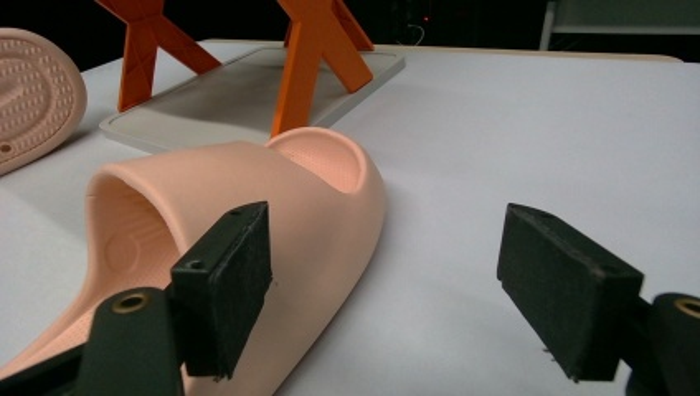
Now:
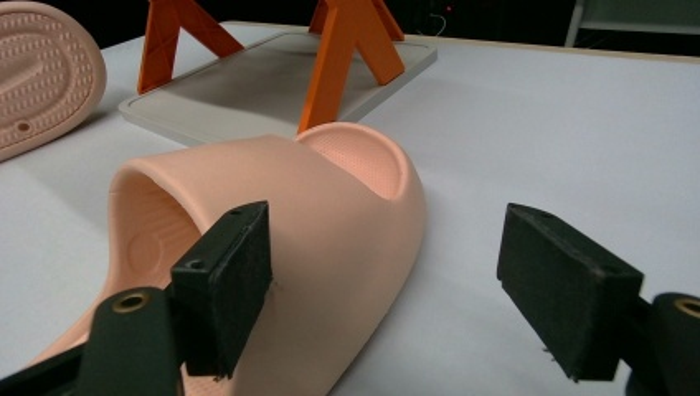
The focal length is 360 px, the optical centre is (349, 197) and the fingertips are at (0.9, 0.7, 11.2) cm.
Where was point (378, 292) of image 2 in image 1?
[339, 277]
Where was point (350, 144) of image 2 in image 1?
[316, 147]
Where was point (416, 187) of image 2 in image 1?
[376, 182]
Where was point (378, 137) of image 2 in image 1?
[341, 139]
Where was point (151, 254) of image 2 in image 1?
[128, 254]
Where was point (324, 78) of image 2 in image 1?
[292, 88]
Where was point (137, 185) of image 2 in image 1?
[112, 189]
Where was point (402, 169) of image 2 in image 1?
[361, 166]
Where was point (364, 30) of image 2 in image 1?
[329, 42]
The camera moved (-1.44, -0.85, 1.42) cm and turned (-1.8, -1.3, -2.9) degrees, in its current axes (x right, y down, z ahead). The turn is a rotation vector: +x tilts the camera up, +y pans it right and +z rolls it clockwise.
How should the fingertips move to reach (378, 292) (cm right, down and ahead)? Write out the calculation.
Same point in image 1: (339, 277)
Lens distortion: small
Corrected for the turn = (339, 277) rotated by (1.8, 1.3, 2.9) degrees = (343, 265)
Shift in x = 343 - 378 = -35 px
Pixels from centre = 343 - 349 = -6 px
Depth = (focal length * move right - pixels from centre * move ahead) / shift = (360 * (-1.44) - (-6) * 1.42) / (-35) = (-518.4 - (-8.52)) / (-35) = -509.88 / (-35) = 14.6 cm
Right of the camera = (x - centre x) * depth / focal length = (378 - 349) * 14.6 / 360 = 1.2 cm
Down from the camera = (y - centre y) * depth / focal length = (292 - 197) * 14.6 / 360 = 3.9 cm
From the fingertips = (right, down, depth) - fingertips = (1.2, 3.9, 14.6) - (0.9, 0.7, 11.2) = (0.3, 3.2, 3.4) cm
Between the fingers? no
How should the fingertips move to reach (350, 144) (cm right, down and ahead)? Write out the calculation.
Same point in image 1: (316, 147)
Lens distortion: small
Corrected for the turn = (316, 147) rotated by (1.8, 1.3, 2.9) degrees = (327, 134)
Shift in x = 327 - 350 = -23 px
Pixels from centre = 327 - 349 = -22 px
Depth = (focal length * move right - pixels from centre * move ahead) / shift = (360 * (-1.44) - (-22) * 1.42) / (-23) = (-518.4 - (-31.24)) / (-23) = -487.16 / (-23) = 21.2 cm
Right of the camera = (x - centre x) * depth / focal length = (350 - 349) * 21.2 / 360 = 0.1 cm
Down from the camera = (y - centre y) * depth / focal length = (144 - 197) * 21.2 / 360 = -3.1 cm
From the fingertips = (right, down, depth) - fingertips = (0.1, -3.1, 21.2) - (0.9, 0.7, 11.2) = (-0.8, -3.8, 10.0) cm
Between the fingers? no
